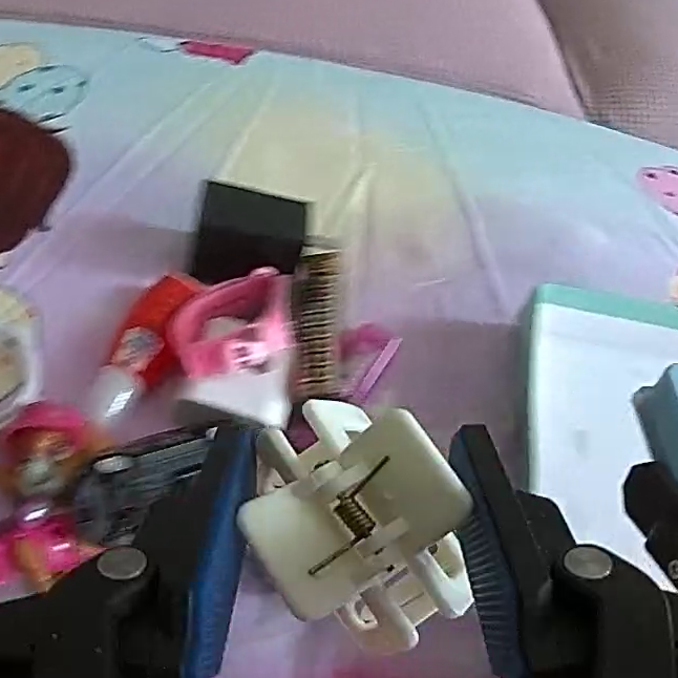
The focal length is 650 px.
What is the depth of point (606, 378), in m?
0.297
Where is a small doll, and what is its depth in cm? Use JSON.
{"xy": [35, 482], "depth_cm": 20.0}
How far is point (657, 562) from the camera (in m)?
0.144
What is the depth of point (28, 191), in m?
0.311
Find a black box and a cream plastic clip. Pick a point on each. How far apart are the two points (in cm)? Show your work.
Black box: pixel (250, 225), depth ≈ 27.8 cm
Cream plastic clip: pixel (360, 529), depth ≈ 10.4 cm
Offset in the image plane ≈ 8.0 cm
Depth offset = 27.8 - 10.4 = 17.4 cm
Total distance = √(offset in the image plane² + depth offset²) = √(8.0² + 17.4²) = 19.2 cm
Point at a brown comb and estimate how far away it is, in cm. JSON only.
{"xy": [318, 319], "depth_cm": 27.2}
